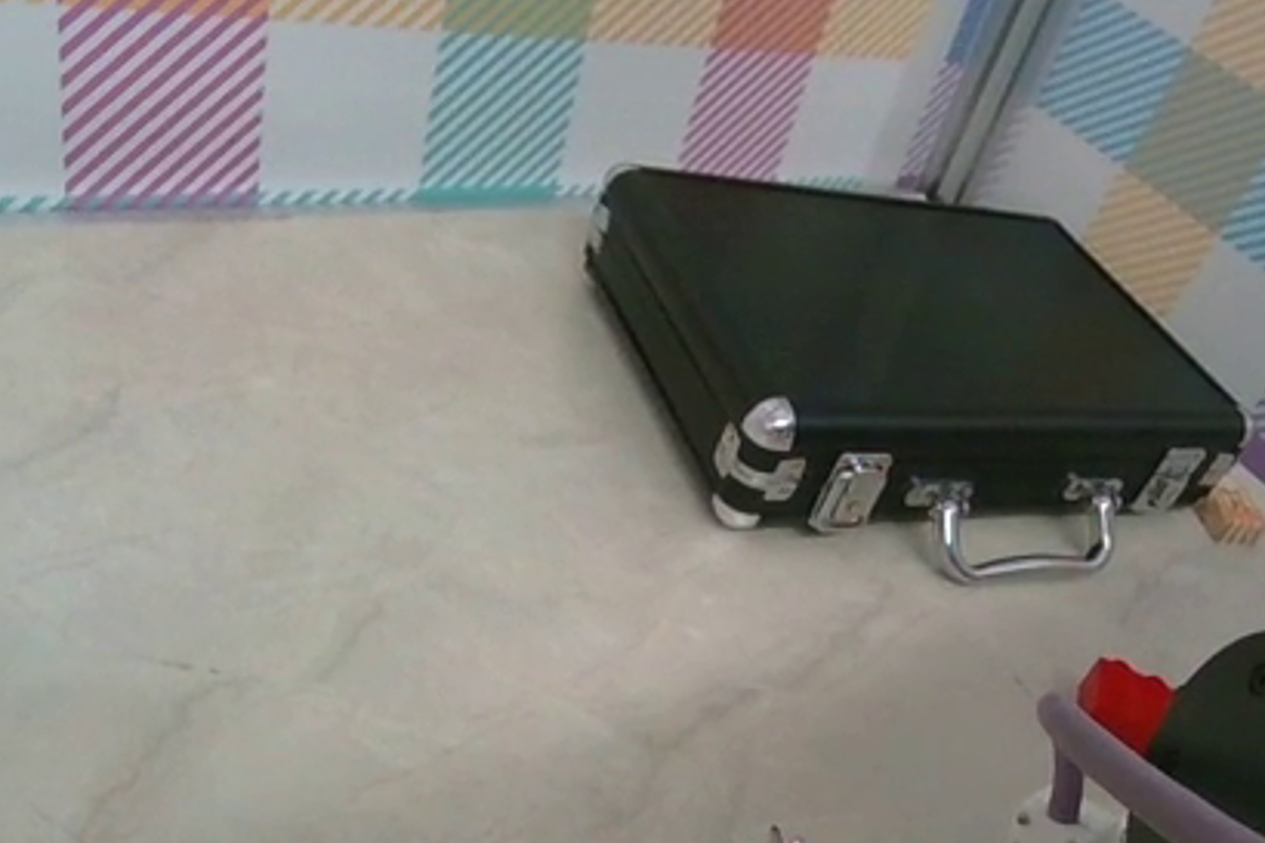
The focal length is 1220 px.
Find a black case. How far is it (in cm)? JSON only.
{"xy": [822, 335], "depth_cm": 53.6}
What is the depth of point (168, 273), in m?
0.521
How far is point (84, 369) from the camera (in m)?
0.461
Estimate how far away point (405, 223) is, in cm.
61.6
